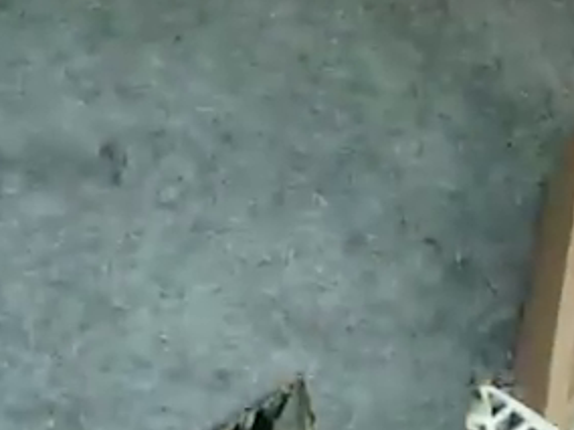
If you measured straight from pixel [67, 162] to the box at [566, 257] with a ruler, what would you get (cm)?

14.6 centimeters

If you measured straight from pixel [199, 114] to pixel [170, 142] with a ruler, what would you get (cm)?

1.4 centimeters

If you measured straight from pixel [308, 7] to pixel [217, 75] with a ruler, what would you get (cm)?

4.5 centimeters

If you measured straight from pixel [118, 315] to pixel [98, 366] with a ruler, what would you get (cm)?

1.6 centimeters

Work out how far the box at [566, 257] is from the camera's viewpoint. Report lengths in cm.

23.0 centimeters

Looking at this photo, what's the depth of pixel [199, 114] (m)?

0.290 meters

